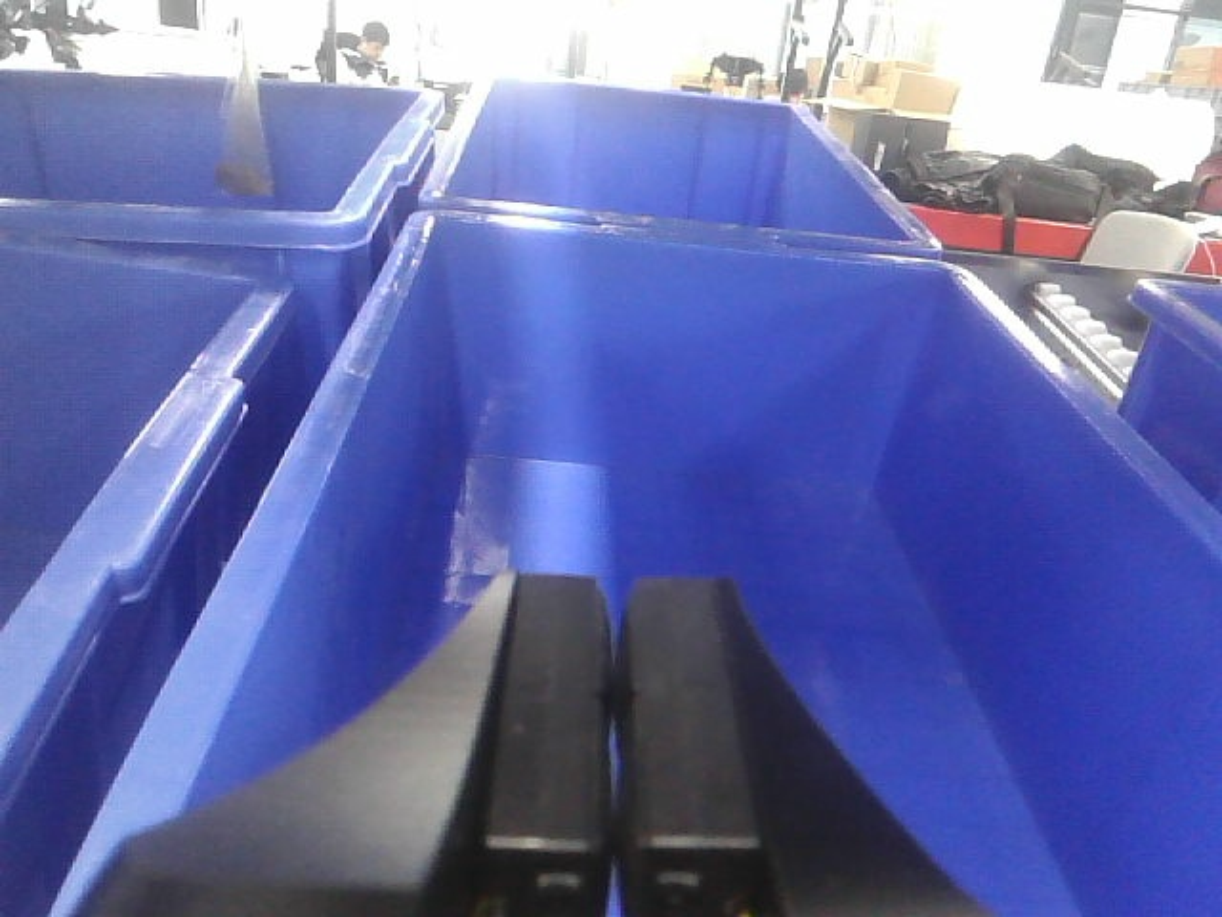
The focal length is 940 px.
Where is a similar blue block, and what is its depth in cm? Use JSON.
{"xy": [684, 163], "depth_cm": 100.5}
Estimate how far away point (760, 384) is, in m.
0.627
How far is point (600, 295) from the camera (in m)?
0.600
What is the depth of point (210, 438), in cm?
34.8
